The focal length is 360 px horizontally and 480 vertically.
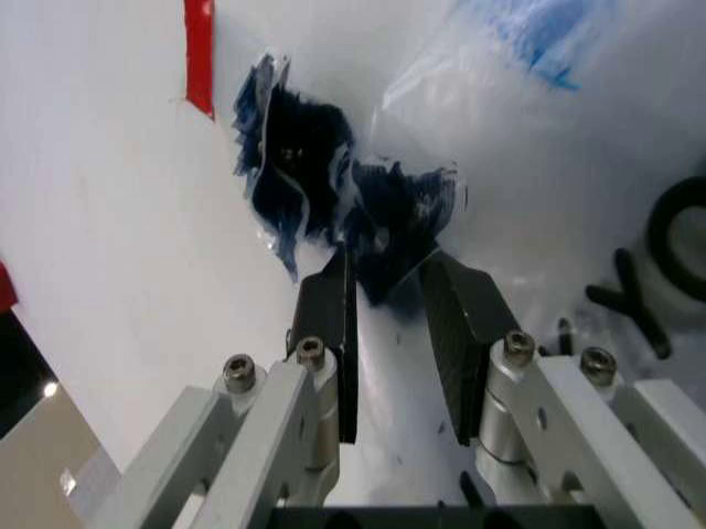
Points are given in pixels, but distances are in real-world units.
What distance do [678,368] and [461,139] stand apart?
7.8 centimetres

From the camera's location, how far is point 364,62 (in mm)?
144

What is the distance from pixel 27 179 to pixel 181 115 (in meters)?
0.385

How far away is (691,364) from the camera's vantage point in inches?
3.65

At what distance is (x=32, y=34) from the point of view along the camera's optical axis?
31.9 cm

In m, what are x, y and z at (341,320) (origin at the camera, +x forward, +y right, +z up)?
(0.101, -0.002, -0.011)

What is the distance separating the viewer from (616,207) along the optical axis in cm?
9.4

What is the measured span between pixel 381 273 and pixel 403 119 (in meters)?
0.047

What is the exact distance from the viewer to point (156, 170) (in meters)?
0.270

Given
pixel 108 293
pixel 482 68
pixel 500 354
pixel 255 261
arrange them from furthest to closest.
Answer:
pixel 108 293 > pixel 255 261 > pixel 482 68 > pixel 500 354

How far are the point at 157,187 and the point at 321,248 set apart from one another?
186 mm

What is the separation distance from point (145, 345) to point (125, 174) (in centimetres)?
16.9

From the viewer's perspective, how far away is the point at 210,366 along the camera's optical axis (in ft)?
1.066

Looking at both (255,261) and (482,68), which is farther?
(255,261)

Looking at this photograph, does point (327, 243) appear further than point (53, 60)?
No

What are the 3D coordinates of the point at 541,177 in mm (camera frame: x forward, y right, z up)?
(105, 57, 20)

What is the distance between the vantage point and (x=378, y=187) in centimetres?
14.1

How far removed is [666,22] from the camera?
0.075m

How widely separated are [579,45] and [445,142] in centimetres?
4.4

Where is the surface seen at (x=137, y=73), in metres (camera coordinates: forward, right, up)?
(0.244, -0.146, 0.100)

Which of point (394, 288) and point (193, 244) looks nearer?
point (394, 288)

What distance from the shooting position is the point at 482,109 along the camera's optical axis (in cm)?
11.2

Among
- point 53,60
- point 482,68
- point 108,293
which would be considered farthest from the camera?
point 108,293
